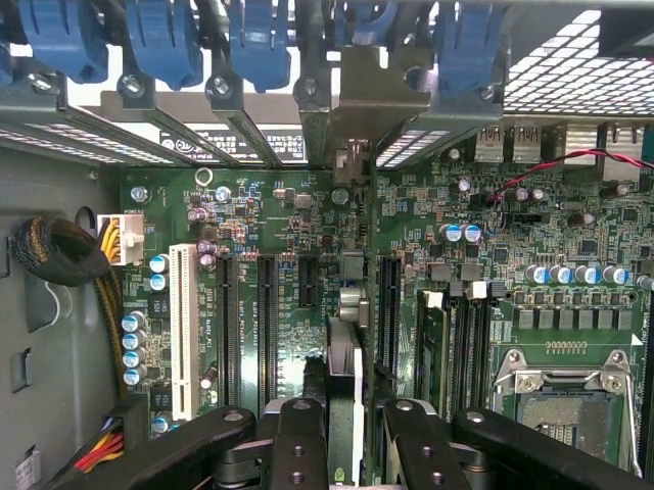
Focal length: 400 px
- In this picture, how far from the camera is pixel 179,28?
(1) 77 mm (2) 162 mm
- 1
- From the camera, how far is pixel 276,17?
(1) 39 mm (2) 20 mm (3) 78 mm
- 3
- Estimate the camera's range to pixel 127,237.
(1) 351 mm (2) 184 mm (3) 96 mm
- 2
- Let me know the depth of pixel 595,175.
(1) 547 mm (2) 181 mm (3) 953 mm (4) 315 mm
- 2
